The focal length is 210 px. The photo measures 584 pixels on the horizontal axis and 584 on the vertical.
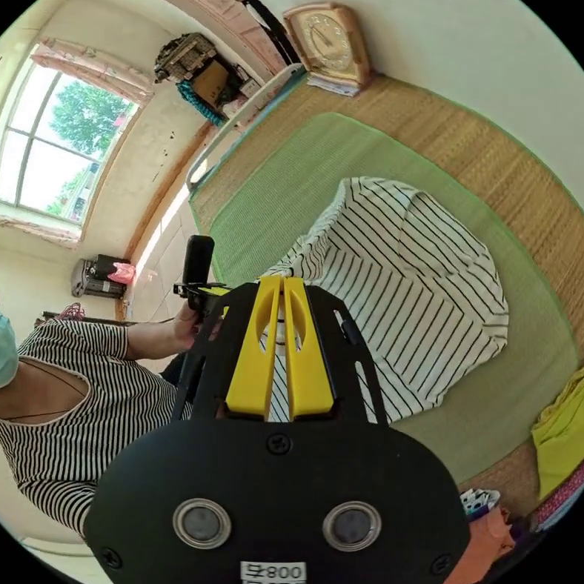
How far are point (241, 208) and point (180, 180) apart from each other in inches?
97.00

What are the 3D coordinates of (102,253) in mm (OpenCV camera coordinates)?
(-3272, -624, 2608)

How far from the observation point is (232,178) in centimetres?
78.2

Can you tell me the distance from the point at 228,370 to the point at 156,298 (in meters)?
2.676

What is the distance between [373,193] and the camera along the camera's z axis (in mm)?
460

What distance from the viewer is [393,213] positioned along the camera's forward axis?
1.415 feet

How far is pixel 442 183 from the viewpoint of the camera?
0.370m

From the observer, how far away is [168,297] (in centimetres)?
200.0

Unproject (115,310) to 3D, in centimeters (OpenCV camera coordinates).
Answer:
(-316.2, 38.4, 289.5)

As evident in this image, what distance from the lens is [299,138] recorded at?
62.1 cm

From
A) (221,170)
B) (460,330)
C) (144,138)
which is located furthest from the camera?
(144,138)

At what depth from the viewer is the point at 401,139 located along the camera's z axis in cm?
42.7

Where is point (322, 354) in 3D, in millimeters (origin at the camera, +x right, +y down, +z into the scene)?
(12, 24, 77)

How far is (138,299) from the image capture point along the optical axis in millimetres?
2547

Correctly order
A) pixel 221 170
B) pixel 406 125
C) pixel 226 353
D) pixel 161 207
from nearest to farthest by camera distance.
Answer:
pixel 226 353
pixel 406 125
pixel 221 170
pixel 161 207

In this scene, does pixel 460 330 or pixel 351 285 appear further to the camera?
pixel 351 285

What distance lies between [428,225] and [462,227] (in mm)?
76

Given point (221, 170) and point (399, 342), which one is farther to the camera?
point (221, 170)

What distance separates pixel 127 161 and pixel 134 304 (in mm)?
2098

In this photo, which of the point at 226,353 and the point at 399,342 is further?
the point at 399,342

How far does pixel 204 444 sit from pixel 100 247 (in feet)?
13.428

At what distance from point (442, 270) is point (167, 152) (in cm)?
324.6

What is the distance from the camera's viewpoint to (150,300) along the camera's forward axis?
2280 millimetres
